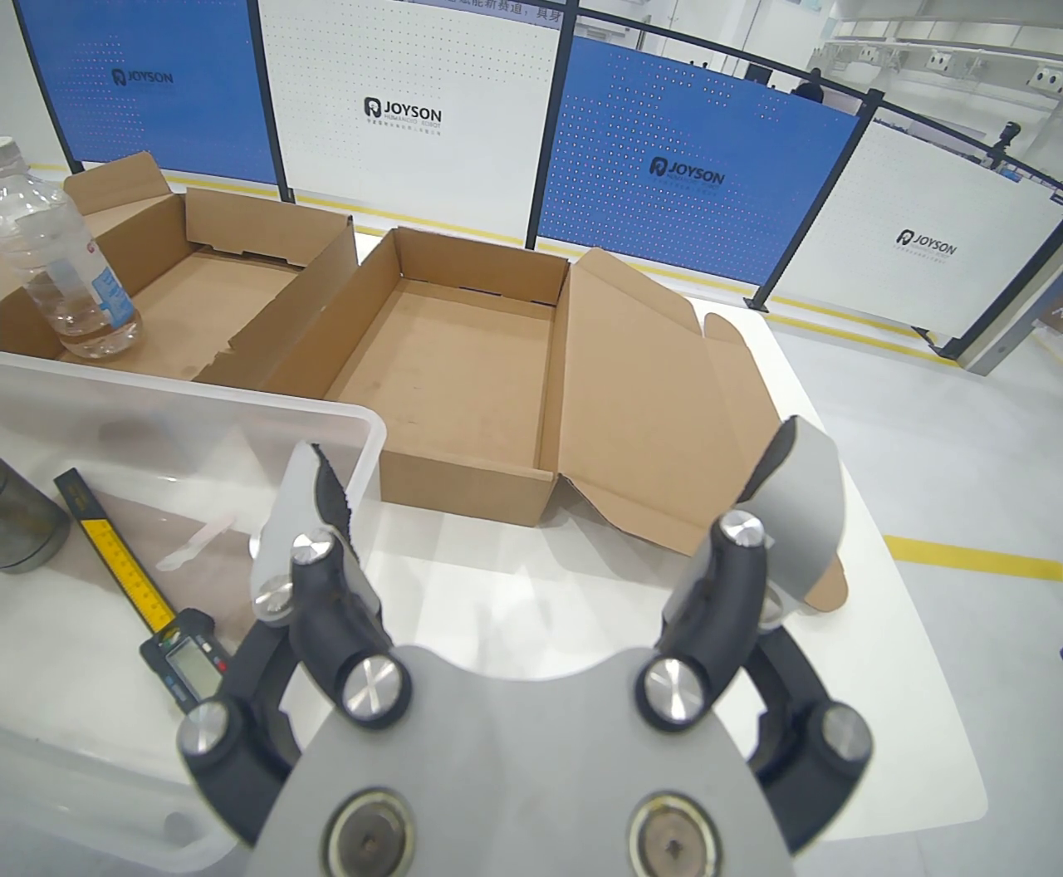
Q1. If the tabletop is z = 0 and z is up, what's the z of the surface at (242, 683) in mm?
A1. 189 mm.

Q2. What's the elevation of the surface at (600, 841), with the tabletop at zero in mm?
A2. 214 mm.

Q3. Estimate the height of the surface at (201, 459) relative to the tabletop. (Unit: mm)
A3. 25 mm.

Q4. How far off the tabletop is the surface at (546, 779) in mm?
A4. 212 mm.

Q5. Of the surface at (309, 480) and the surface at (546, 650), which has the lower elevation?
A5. The surface at (546, 650).

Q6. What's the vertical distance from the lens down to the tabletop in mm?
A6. 279 mm.

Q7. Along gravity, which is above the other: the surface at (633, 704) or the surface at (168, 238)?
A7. The surface at (633, 704).

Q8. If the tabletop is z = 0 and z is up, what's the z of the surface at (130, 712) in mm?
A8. 0 mm.

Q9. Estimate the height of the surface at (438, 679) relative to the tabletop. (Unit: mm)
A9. 207 mm.

